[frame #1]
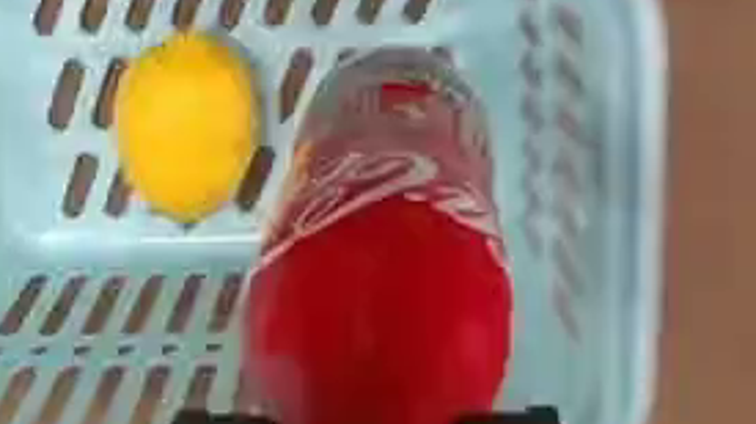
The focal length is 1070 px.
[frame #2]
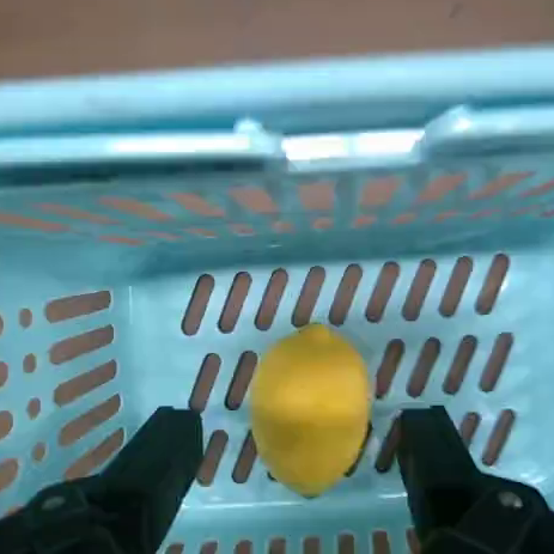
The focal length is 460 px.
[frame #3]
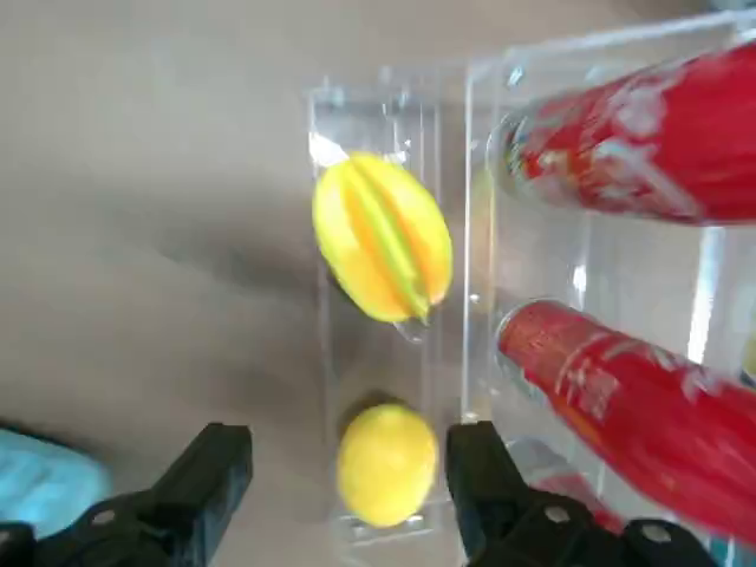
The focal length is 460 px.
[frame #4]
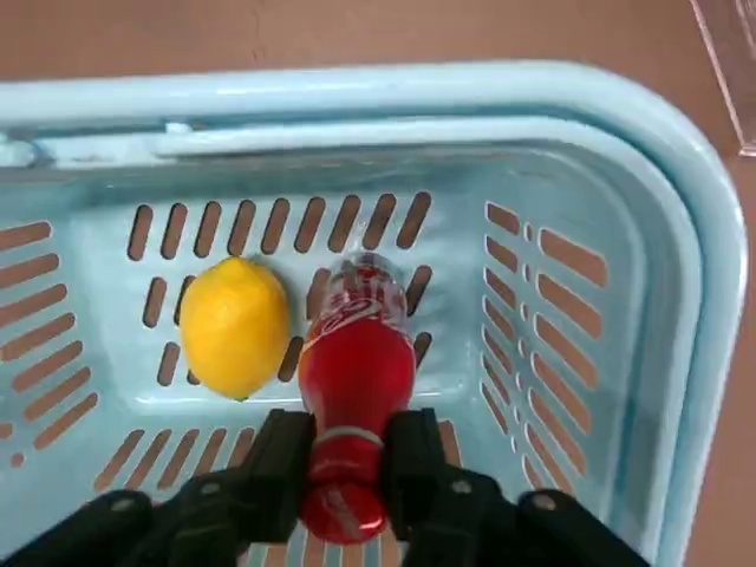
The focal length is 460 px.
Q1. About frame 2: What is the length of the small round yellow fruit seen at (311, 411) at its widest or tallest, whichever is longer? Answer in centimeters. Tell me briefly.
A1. It measures roughly 8.8cm.

